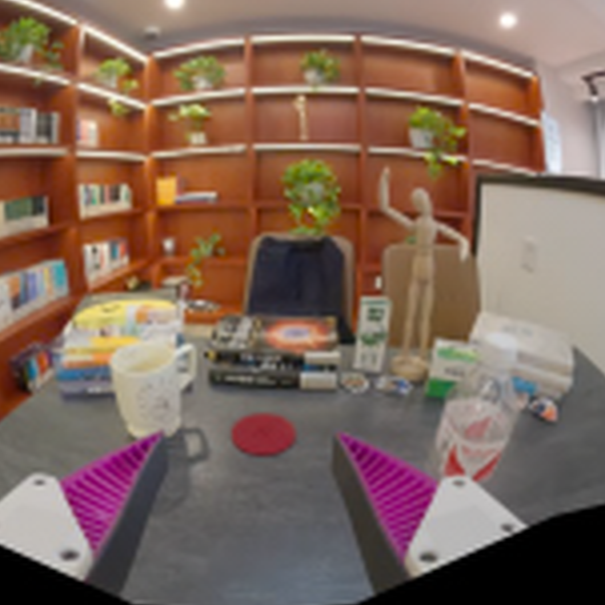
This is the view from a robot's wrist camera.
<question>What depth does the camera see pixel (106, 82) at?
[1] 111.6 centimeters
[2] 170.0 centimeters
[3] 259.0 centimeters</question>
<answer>2</answer>
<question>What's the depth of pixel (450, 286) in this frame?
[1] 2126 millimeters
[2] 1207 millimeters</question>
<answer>2</answer>
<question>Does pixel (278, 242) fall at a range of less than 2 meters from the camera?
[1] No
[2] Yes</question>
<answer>2</answer>
